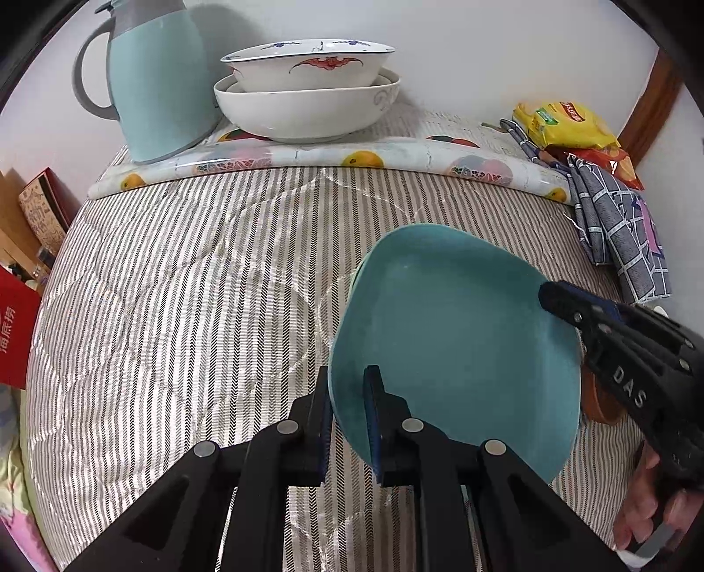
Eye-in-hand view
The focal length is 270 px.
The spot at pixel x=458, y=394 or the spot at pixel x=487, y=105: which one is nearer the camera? spot at pixel x=458, y=394
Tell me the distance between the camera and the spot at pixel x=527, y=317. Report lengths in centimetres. 15.2
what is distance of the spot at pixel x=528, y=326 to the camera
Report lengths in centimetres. 15.1
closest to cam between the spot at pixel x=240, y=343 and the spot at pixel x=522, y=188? spot at pixel x=240, y=343
